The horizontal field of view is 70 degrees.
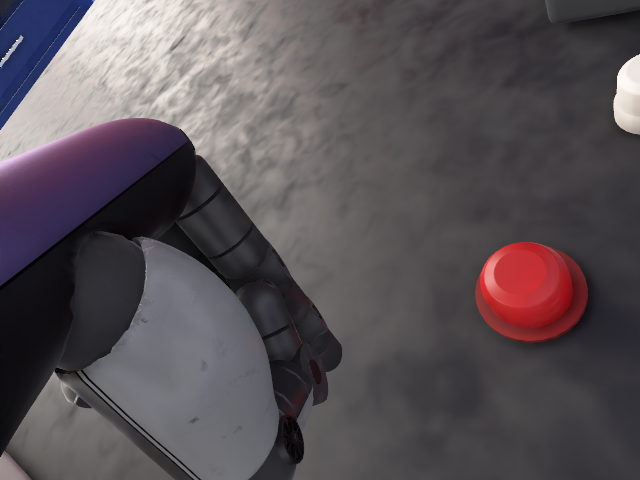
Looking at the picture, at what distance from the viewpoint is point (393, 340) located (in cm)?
34.0

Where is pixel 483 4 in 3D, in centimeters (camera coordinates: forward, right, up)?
(46.7, 16.7, 24.0)

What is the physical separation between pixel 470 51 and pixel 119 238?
0.416 m

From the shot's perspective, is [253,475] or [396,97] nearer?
[253,475]

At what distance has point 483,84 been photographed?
16.35 inches

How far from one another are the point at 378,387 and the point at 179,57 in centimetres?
71.8

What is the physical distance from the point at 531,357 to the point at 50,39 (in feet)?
11.290

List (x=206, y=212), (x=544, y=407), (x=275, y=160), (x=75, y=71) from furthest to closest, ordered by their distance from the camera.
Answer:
(x=75, y=71) → (x=275, y=160) → (x=544, y=407) → (x=206, y=212)

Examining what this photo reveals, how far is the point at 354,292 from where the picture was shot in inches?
14.93

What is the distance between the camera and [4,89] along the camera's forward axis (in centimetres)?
270.0

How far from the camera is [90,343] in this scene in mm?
115

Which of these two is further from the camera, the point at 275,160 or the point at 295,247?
the point at 275,160

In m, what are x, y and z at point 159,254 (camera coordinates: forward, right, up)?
(0.130, -0.046, -0.004)

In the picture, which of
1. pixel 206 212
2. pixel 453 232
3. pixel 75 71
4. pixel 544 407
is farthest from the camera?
pixel 75 71

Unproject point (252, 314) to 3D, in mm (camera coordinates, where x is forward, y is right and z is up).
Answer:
(214, -32, -35)

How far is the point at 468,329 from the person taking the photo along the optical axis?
31.5cm

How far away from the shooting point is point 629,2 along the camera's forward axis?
355 millimetres

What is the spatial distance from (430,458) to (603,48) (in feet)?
1.118

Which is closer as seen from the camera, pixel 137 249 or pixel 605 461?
pixel 137 249

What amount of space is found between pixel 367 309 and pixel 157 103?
0.589 m

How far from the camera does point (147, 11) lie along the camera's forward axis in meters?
1.054

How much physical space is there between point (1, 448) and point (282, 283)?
163 mm

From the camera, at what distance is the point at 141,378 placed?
121 mm
